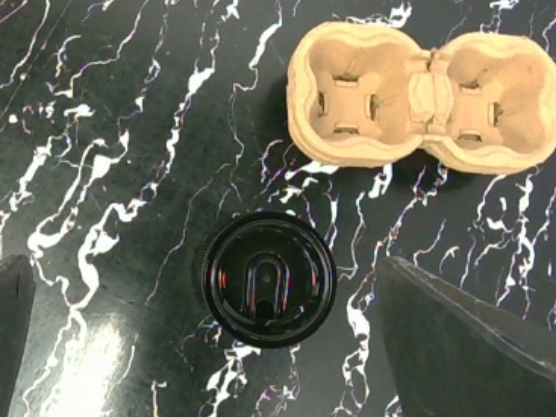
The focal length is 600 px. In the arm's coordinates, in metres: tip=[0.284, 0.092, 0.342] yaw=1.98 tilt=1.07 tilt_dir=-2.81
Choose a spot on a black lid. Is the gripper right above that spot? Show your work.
Black lid: pixel (265, 275)
Where the gripper would land: (155, 296)
Offset right in the image: about 0.071 m
Offset up in the image: about 0.012 m
Image right, in the arm's axes = (cos(yaw), sin(yaw)) = (cos(1.98), sin(1.98)) = (-0.398, 0.917)
Image up, in the arm's axes = (-sin(yaw), cos(yaw)) = (-0.917, -0.398)
Move = offset right * image right + offset up * image up = 0.071 * (-0.398, 0.917) + 0.012 * (-0.917, -0.398) = (-0.039, 0.060) m
New position = tip + move = (0.284, 0.092) + (-0.039, 0.060) = (0.245, 0.152) m
Length of the move = sqrt((-0.039)^2 + 0.060^2) = 0.072 m
Lined up (within 0.02 m)? 0.072 >= 0.02, so no
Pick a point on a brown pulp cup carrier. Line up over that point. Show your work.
Brown pulp cup carrier: pixel (477, 100)
Where the gripper would land: (155, 296)
Offset right in the image: about 0.268 m
Offset up in the image: about 0.158 m
Image right, in the arm's axes = (cos(yaw), sin(yaw)) = (cos(1.98), sin(1.98)) = (-0.398, 0.917)
Image up, in the arm's axes = (-sin(yaw), cos(yaw)) = (-0.917, -0.398)
Move = offset right * image right + offset up * image up = 0.268 * (-0.398, 0.917) + 0.158 * (-0.917, -0.398) = (-0.252, 0.183) m
New position = tip + move = (0.284, 0.092) + (-0.252, 0.183) = (0.032, 0.275) m
Length of the move = sqrt((-0.252)^2 + 0.183^2) = 0.311 m
Lined up before moving (within 0.02 m)? 0.311 >= 0.02, so no
